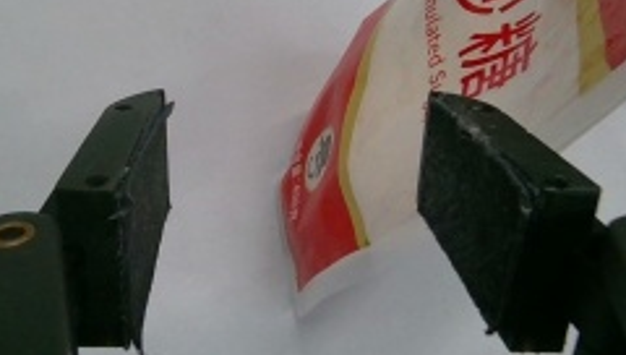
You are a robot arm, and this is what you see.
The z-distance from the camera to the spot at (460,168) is 3.7 in.
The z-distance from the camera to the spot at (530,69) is 5.1 in.
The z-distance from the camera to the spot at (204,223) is 8.1 in.
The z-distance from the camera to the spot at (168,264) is 7.7 in.
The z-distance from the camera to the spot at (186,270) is 7.8 in.
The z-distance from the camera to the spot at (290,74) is 9.8 in.
